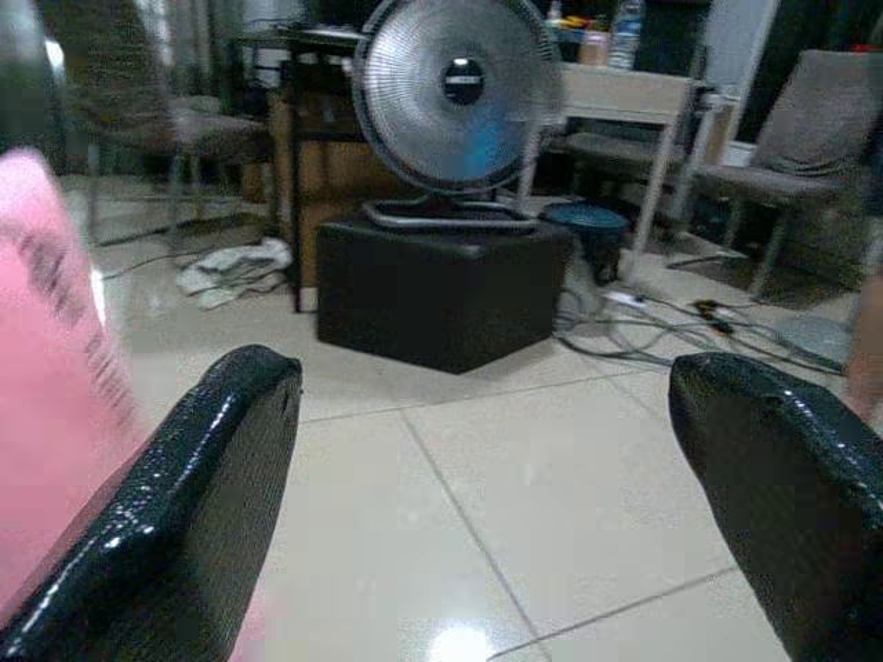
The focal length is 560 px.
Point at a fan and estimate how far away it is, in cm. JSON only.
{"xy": [458, 93], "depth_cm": 116.8}
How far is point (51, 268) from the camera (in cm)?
31.4
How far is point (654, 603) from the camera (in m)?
0.80
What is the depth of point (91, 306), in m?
0.34
